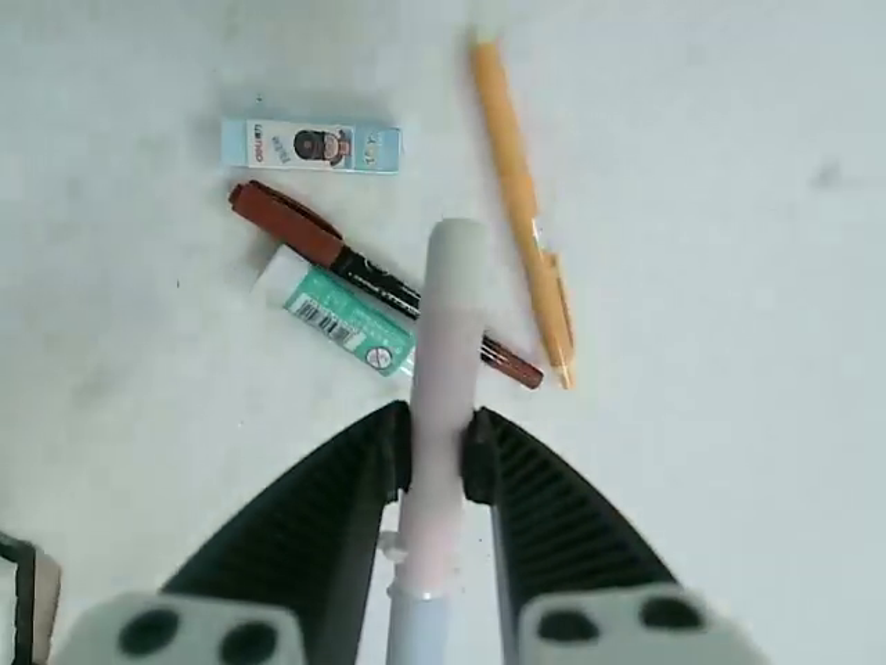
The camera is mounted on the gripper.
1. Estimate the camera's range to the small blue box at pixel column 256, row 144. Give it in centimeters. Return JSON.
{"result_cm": 21.9}
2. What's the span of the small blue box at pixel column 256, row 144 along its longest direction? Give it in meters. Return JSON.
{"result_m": 0.062}
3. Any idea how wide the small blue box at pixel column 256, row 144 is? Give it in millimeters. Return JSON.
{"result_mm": 16}
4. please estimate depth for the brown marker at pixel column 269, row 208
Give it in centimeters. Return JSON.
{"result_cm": 22.9}
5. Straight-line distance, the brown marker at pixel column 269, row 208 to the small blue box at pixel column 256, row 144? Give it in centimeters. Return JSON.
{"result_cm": 2.3}
